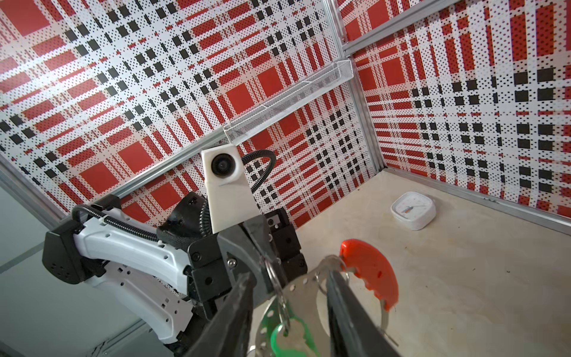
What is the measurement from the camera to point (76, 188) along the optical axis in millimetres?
586

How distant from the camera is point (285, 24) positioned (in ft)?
2.139

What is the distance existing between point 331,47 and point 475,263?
705 mm

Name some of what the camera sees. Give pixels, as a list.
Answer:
- keys (278, 338)
- keyring (305, 287)

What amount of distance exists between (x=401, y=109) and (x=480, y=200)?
1.053 feet

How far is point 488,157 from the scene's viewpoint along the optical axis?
1.643 ft

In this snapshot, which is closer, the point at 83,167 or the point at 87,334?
the point at 83,167

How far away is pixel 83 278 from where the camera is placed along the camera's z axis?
31.9 cm

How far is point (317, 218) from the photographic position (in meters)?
0.760

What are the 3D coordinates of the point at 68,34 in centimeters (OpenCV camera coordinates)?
(-55.7, -33.1, 50.5)

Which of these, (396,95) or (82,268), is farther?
(396,95)

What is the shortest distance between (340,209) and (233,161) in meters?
0.617

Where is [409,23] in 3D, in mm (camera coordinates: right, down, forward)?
(284, -335, 472)

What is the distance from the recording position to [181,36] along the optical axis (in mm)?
577

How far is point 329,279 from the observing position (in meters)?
0.087

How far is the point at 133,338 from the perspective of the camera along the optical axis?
0.690 m

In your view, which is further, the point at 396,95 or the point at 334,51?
the point at 334,51

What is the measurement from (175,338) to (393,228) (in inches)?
22.36
